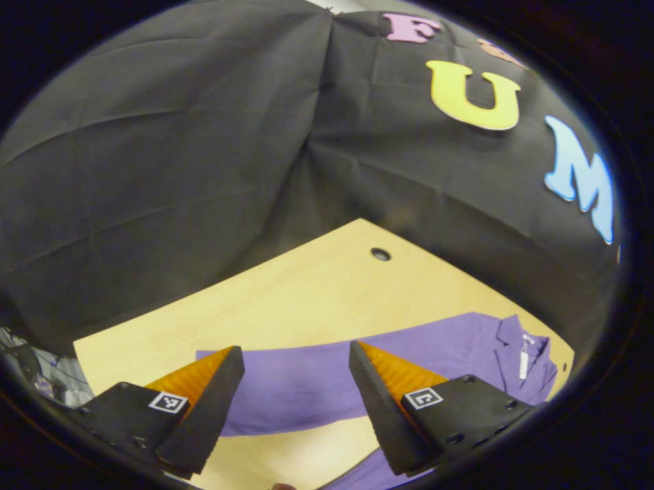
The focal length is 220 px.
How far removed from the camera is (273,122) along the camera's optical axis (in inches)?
29.74

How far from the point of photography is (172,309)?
0.834ft

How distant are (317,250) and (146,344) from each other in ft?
1.354

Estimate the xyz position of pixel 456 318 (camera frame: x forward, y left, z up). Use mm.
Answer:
(370, -275, -167)

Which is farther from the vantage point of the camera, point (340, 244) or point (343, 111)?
point (343, 111)

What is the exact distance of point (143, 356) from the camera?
0.166 m

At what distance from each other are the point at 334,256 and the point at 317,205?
587mm

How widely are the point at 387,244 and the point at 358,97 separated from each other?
2.371 ft

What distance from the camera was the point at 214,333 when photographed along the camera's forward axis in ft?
0.803

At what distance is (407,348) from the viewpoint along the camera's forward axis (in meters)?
0.292

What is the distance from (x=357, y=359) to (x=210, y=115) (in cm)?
81.5

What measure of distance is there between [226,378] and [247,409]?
0.457 feet

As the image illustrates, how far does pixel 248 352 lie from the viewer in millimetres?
236

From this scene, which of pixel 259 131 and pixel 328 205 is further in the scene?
pixel 328 205

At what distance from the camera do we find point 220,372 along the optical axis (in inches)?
3.57

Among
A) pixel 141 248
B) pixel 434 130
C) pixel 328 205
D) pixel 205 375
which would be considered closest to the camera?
pixel 205 375

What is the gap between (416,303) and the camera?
39.7cm

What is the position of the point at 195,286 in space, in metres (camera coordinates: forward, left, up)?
(0.730, 0.514, -0.189)

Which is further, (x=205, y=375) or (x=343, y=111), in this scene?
(x=343, y=111)

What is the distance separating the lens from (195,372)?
0.084 m

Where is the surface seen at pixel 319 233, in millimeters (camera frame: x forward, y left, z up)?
(1069, 34, 67)

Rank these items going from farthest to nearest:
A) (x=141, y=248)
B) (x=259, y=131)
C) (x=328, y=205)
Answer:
(x=328, y=205)
(x=259, y=131)
(x=141, y=248)

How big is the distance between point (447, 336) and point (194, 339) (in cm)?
41.5
